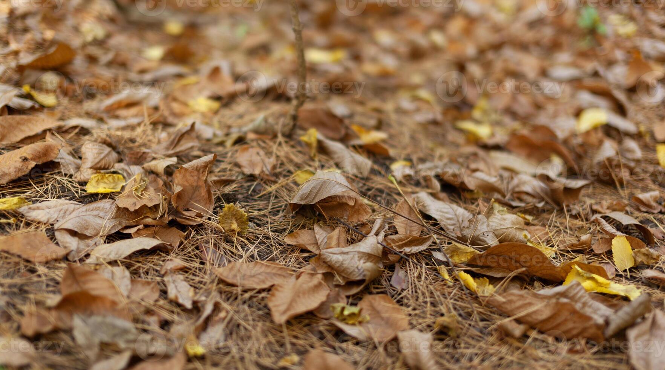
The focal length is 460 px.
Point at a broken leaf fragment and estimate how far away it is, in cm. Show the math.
Position in the image: (600, 284)
Endpoints: (568, 274), (639, 295)
Size in the image = sqrt((639 - 568)^2 + (295 - 274)^2) = 74 px
True size ≈ 5.7 cm
Distance = focal length * true size / size in the image = 460 * 5.7 / 74 = 35.4 cm
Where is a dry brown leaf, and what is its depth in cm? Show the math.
Position in the image: (556, 311)
Endpoints: (488, 298), (604, 319)
Size in the image = sqrt((604 - 488)^2 + (319 - 298)^2) = 118 px
True size ≈ 8.4 cm
Distance = focal length * true size / size in the image = 460 * 8.4 / 118 = 32.7 cm
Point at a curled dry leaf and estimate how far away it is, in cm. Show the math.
Position in the image: (518, 260)
Endpoints: (471, 256), (564, 274)
Size in the image = sqrt((564 - 471)^2 + (274 - 256)^2) = 95 px
True size ≈ 7.5 cm
Distance = focal length * true size / size in the image = 460 * 7.5 / 95 = 36.3 cm
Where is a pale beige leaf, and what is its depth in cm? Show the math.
Position in the image: (123, 249)
Endpoints: (86, 260), (163, 241)
Size in the image = sqrt((163 - 86)^2 + (260 - 241)^2) = 79 px
True size ≈ 5.9 cm
Distance = focal length * true size / size in the image = 460 * 5.9 / 79 = 34.4 cm
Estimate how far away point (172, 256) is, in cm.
36.0
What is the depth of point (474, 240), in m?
0.392
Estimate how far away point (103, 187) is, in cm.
38.9
